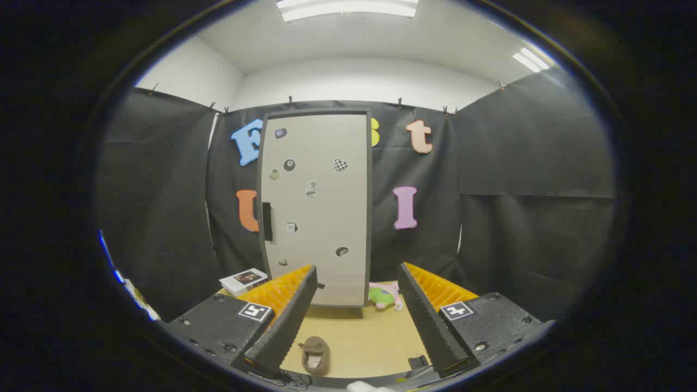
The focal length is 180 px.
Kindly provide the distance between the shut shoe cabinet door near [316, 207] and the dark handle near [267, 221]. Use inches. 7.3 inches
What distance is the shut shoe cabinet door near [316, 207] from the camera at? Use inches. 22.6 inches
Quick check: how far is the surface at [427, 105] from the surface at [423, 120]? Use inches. 8.1 inches
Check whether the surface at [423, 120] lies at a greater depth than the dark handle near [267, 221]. yes
